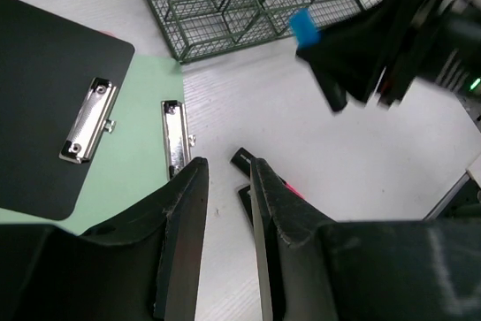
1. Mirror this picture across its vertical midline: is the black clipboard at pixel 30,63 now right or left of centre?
right
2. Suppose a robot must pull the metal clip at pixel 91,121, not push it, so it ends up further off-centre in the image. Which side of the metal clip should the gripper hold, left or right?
left
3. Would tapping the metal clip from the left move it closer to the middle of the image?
yes
